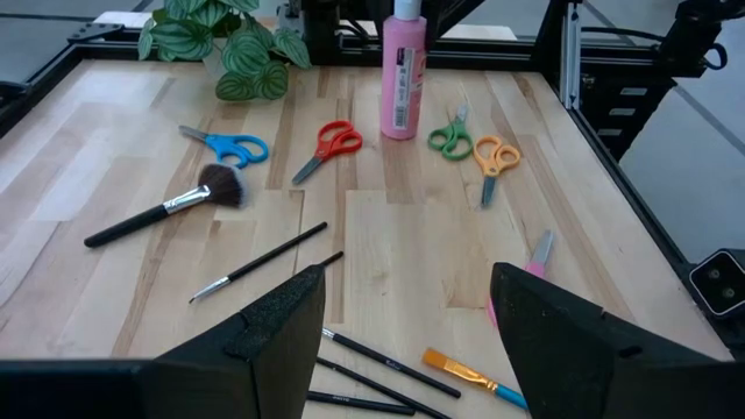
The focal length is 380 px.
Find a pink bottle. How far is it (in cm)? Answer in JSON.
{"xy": [404, 27], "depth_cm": 38.1}
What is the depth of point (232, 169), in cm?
40.6
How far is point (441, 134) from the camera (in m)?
0.490
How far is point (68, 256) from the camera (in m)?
0.339
